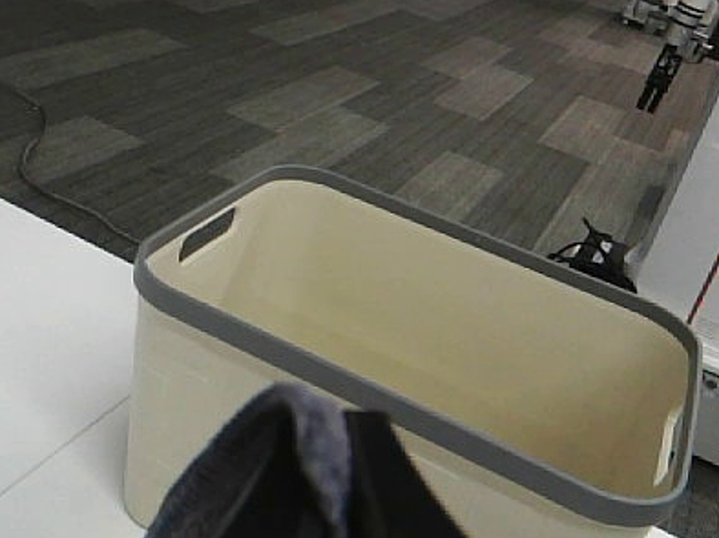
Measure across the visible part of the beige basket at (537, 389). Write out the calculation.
Actual span ≈ 34.3 cm
Opposite edges: (138, 324), (688, 461)
Apparent span = √((688 - 138)² + (461 - 324)²) = 567 px
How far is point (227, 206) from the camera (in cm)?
68.7
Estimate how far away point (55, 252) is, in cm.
93.8
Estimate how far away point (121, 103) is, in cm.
315.8
